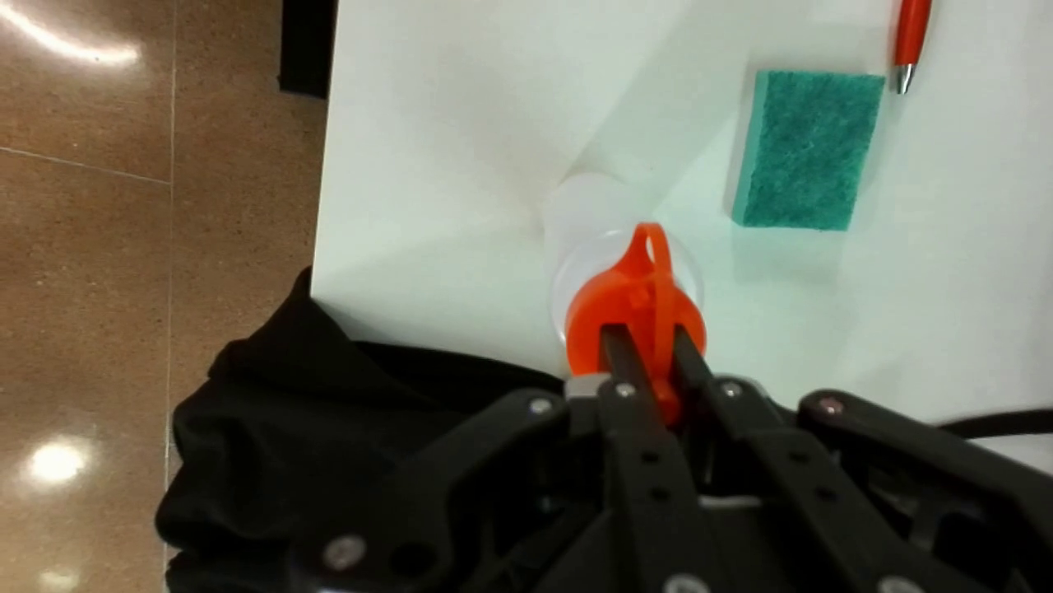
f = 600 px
Prompt: How far apart are the orange lid @ (630, 295) and the green sponge @ (813, 118) in real space, point to point? I need it in millimetres. Answer in a sentence.
Response: The segment joining the orange lid @ (630, 295) and the green sponge @ (813, 118) has a length of 214 millimeters.

Prompt: The green sponge @ (813, 118) width? I need it in millimetres. Answer in a sentence.
Response: Width-wise, the green sponge @ (813, 118) comes in at 63 millimeters.

Prompt: Depth reading at the orange lid @ (630, 295)? I need it in millimetres. Answer in a sentence.
Response: From the viewpoint of this photo, the orange lid @ (630, 295) is 167 millimeters away.

